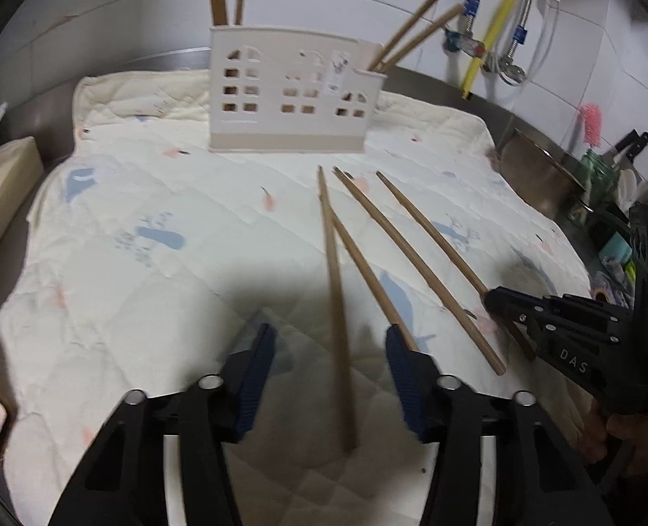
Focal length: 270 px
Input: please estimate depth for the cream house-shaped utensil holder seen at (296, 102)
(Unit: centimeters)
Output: 24.5
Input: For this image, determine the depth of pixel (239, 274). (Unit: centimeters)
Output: 16.8
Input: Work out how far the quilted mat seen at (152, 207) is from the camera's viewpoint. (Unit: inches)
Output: 7.6
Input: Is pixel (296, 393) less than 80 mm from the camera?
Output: No.
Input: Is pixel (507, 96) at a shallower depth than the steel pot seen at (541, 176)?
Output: No.
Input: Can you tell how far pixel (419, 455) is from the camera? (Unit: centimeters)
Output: 10.9
